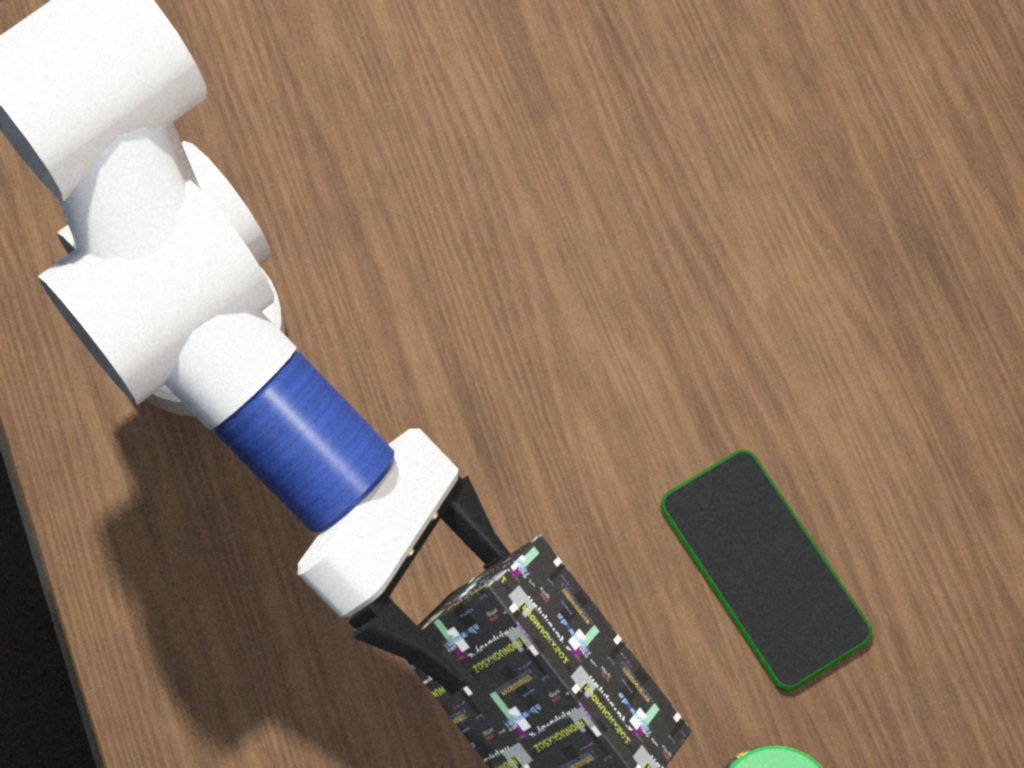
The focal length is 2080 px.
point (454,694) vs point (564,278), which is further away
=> point (564,278)
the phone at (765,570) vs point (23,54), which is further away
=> the phone at (765,570)
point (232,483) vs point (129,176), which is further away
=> point (232,483)
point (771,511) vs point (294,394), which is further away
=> point (771,511)
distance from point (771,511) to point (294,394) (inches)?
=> roughly 14 inches
